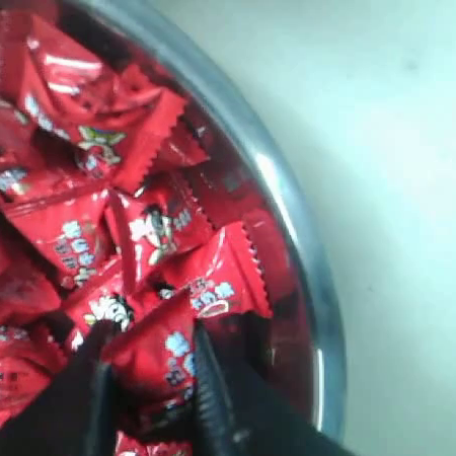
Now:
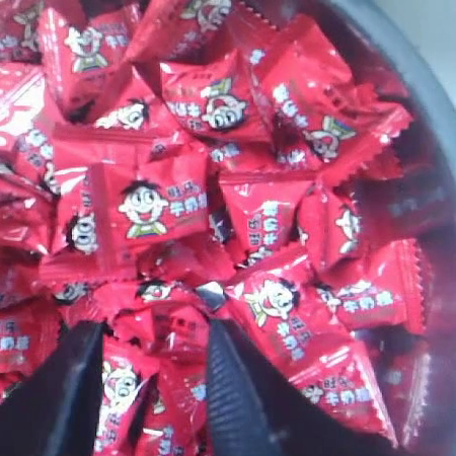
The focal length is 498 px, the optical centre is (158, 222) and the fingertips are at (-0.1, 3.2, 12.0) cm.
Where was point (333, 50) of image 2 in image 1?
[70, 41]
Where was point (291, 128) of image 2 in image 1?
[63, 138]
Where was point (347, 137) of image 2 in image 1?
[117, 140]
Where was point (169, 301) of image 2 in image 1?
out of view
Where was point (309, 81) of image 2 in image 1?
[53, 87]
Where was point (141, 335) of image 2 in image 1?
out of view
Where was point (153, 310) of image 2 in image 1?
out of view
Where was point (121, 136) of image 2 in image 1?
out of view
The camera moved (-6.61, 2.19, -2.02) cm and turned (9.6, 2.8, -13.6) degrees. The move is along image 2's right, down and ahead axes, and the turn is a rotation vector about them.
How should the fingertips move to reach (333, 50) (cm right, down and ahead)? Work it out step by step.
Same point in image 1: (70, 41)
Lens distortion: small
Without the rotation = (70, 41) rotated by (-9.6, -2.8, 13.6) degrees = (83, 112)
Parallax in x = 83 - 333 = -250 px
Pixels from centre = 83 - 158 = -75 px
Depth = (focal length · move right - pixels from centre · move ahead) / parallax = (498 · (-6.61) - (-75) · (-2.02)) / (-250) = (-3291.78 - 151.5) / (-250) = -3443.28 / (-250) = 13.8 cm
Right of the camera = (x - centre x) · depth / focal length = (333 - 158) · 13.8 / 498 = 4.8 cm
Down from the camera = (y - centre y) · depth / focal length = (50 - 222) · 13.8 / 498 = -4.8 cm
Offset = (right, down, depth) - fingertips = (4.8, -4.8, 13.8) - (-0.1, 3.2, 12.0) = (4.9, -8.0, 1.8) cm
Would the fingertips close on that exact spot? no
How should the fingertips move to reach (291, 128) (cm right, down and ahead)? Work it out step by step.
Same point in image 1: (63, 138)
Lens distortion: small
Without the rotation = (63, 138) rotated by (-9.6, -2.8, 13.6) degrees = (52, 198)
Parallax in x = 52 - 291 = -239 px
Pixels from centre = 52 - 158 = -106 px
Depth = (focal length · move right - pixels from centre · move ahead) / parallax = (498 · (-6.61) - (-106) · (-2.02)) / (-239) = (-3291.78 - 214.12) / (-239) = -3505.9 / (-239) = 14.7 cm
Right of the camera = (x - centre x) · depth / focal length = (291 - 158) · 14.7 / 498 = 3.9 cm
Down from the camera = (y - centre y) · depth / focal length = (128 - 222) · 14.7 / 498 = -2.8 cm
Offset = (right, down, depth) - fingertips = (3.9, -2.8, 14.7) - (-0.1, 3.2, 12.0) = (4.0, -6.0, 2.7) cm
Would the fingertips close on that exact spot? no
